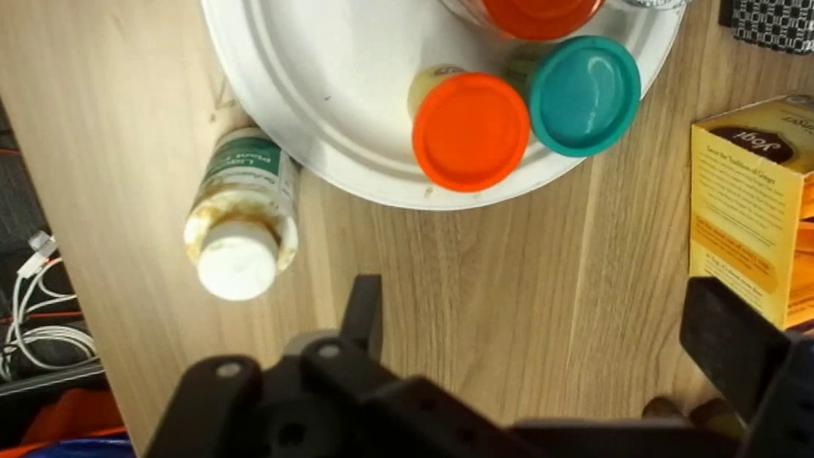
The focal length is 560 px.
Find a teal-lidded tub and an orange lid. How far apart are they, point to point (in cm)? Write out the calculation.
Teal-lidded tub: at (586, 97), depth ≈ 23.9 cm
Orange lid: at (470, 133), depth ≈ 23.4 cm
Gap in the image plane ≈ 5.2 cm
Depth gap = 23.9 - 23.4 = 0.5 cm
Distance = √(gap in the image plane² + depth gap²) = √(5.2² + 0.5²) = 5.2 cm
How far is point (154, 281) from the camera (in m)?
0.296
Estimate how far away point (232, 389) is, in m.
0.101
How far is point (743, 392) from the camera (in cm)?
13.0
